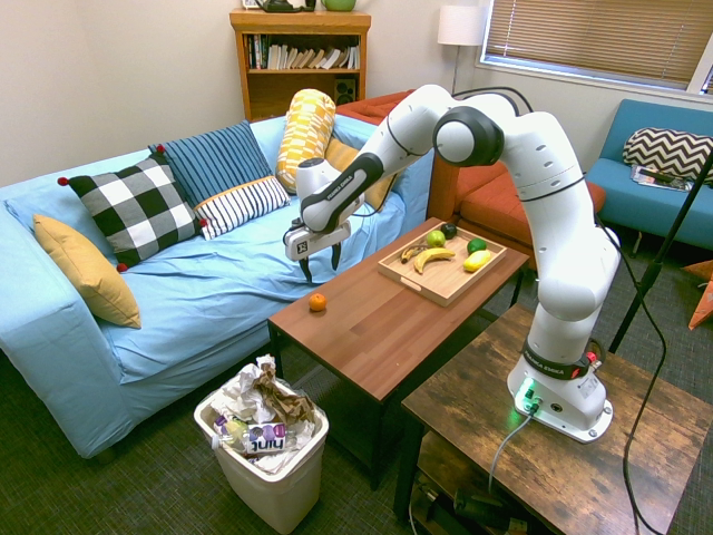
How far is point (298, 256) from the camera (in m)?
1.186
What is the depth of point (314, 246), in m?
1.206
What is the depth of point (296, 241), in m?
1.159
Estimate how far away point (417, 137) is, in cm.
84.4
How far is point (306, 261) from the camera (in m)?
1.223
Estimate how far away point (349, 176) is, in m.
0.925
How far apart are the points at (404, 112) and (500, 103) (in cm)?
17.2
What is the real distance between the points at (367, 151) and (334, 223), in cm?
18.6
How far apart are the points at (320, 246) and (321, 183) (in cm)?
20.1
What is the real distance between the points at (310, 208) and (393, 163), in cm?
22.2
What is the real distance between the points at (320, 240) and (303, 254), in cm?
6.1
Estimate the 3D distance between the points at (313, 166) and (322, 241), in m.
0.225
